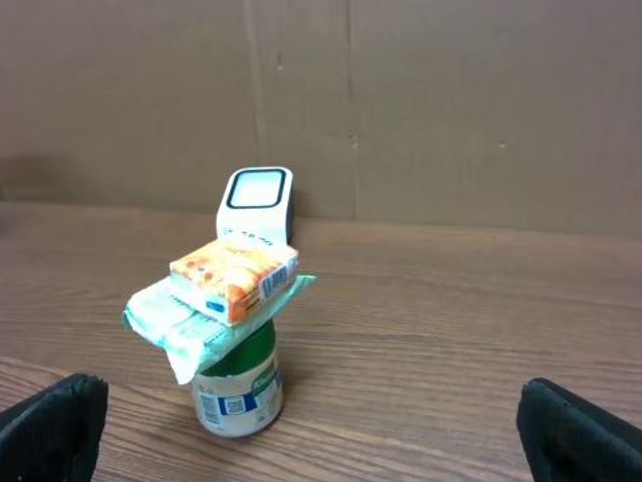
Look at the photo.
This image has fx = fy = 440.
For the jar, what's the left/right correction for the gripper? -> left by 51 millimeters
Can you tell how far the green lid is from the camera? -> 289 millimeters
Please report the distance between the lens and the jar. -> 290 millimeters
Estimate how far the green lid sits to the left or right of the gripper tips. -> left by 41 millimeters
